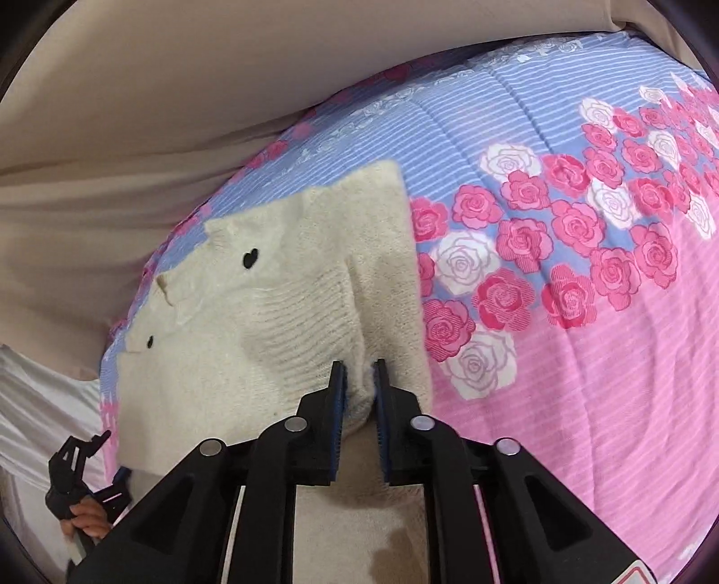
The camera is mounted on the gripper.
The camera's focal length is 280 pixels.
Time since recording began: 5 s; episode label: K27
What is the distance between the quilt at (584, 315) and the small cream sweater at (279, 306), measured point to point, in millimetres? Roughly is fine. Just the number.
172

Is the small cream sweater at (279, 306) further back in the scene than the spot at pixel (429, 425)? Reply YES or NO.
YES.

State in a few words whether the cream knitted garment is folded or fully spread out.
Partly folded

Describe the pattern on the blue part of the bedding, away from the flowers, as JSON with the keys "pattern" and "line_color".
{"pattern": "stripes", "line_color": "white"}

What is the distance between the camera and the quilt at (584, 315), in millimetres? Roughly is fine. Just the number.
96

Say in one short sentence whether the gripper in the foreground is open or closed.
The gripper is nearly closed, with only a narrow gap between its jaws.

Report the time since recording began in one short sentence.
Recording began 5 seconds ago.

